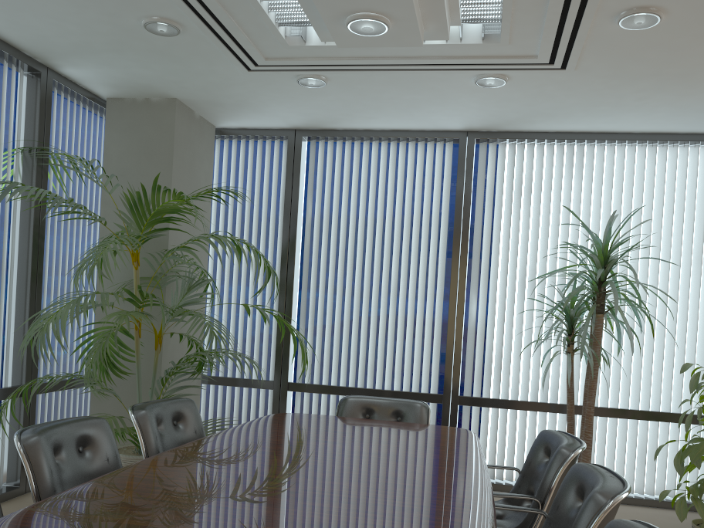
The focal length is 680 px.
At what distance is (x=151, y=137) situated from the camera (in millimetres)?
5536

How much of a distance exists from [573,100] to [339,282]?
245 centimetres

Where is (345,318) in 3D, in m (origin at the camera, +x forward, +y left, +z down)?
(6.10, 0.06, 0.49)

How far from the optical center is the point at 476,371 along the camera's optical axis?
584 cm

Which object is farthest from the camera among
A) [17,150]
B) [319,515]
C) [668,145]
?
[668,145]

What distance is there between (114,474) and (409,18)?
245 centimetres

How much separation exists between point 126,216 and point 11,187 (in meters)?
0.82

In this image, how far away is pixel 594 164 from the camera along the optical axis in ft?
19.2

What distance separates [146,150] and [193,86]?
2.27 ft

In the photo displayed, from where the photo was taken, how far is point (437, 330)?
19.4 ft

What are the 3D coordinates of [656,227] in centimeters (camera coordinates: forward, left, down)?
(566, -252, -30)

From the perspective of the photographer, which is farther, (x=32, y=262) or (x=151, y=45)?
(x=32, y=262)

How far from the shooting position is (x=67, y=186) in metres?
5.48

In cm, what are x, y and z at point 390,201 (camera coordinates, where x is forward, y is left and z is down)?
(609, -35, -55)

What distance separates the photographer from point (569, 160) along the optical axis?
5.84 metres

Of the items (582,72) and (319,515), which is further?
(582,72)

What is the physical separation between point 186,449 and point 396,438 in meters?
1.18

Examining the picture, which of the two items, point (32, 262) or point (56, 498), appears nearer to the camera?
point (56, 498)

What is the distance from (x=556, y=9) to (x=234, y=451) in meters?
2.71

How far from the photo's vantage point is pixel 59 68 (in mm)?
5007

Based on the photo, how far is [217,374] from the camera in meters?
6.32

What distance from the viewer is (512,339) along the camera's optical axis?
5.77 meters

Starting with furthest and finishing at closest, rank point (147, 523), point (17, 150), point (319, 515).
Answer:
point (17, 150), point (319, 515), point (147, 523)
